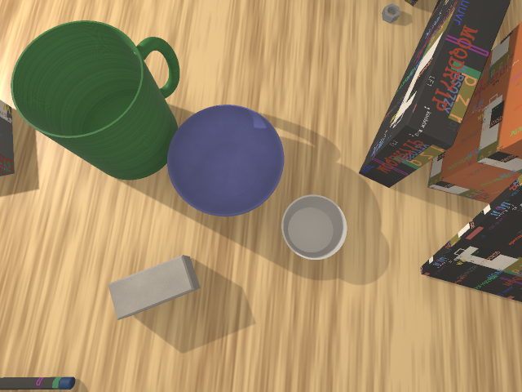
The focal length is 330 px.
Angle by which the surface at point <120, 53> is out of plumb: 0°
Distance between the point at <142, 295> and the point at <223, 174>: 13 centimetres
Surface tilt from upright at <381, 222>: 90°
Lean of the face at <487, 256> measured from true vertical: 26°
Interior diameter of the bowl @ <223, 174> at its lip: 10 centimetres
